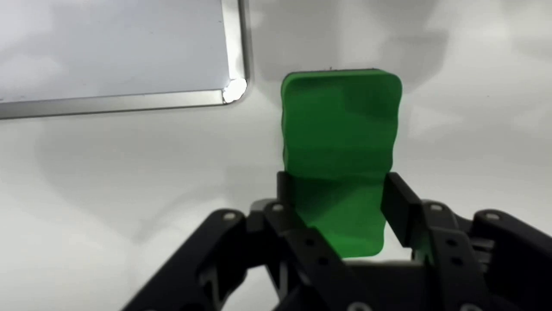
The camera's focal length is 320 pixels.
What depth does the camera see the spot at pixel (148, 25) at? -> 22.4 cm
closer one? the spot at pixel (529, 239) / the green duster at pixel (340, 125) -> the spot at pixel (529, 239)
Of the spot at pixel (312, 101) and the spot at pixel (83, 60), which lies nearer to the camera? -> the spot at pixel (312, 101)
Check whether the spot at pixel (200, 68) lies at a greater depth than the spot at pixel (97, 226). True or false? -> false
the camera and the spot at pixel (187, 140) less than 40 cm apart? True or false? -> true
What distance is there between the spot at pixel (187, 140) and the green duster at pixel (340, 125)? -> 15.1 cm
